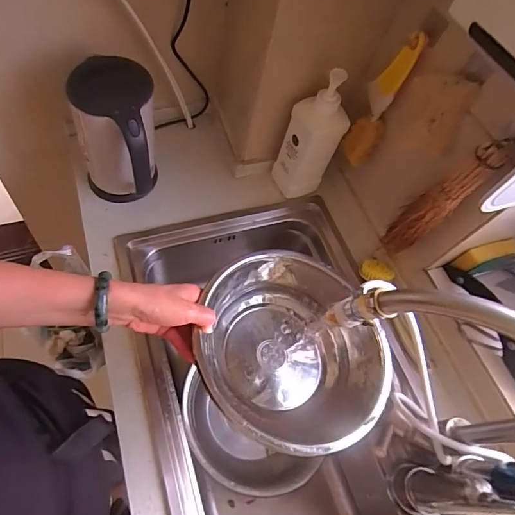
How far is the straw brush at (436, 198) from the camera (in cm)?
60.8
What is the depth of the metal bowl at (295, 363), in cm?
51.0
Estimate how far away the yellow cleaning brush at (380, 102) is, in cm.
68.9
